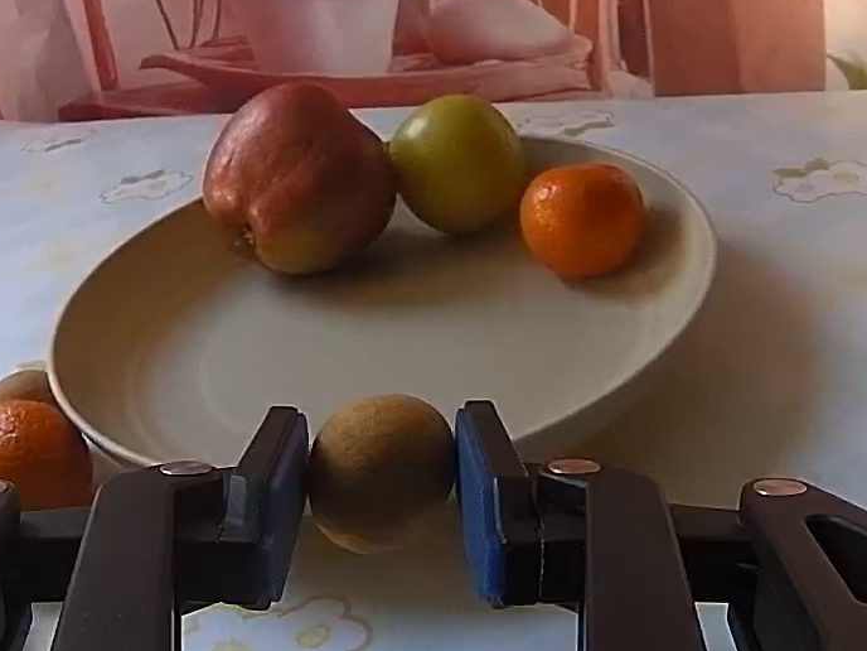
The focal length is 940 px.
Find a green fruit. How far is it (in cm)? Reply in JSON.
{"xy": [461, 173], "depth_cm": 31.2}
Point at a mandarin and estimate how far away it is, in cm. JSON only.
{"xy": [581, 213], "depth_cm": 27.8}
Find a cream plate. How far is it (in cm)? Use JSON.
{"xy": [174, 345], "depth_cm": 29.3}
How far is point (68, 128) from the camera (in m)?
0.582
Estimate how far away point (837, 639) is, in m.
0.060
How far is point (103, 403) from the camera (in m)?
0.253
